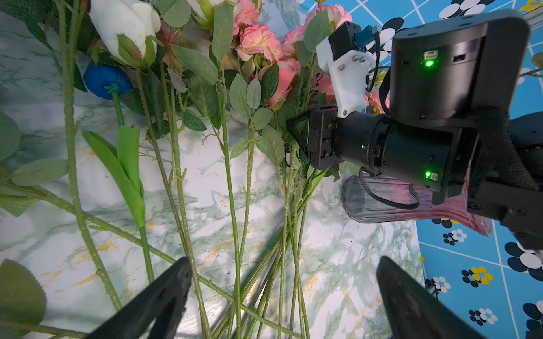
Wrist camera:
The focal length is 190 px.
Lining up the fingers on the pink bloom near column 295, row 37 means moving them 0.024 m right and 0.115 m up.
Along where the gripper points, the separation between its tips and the pink bloom near column 295, row 37 is 0.300 m.
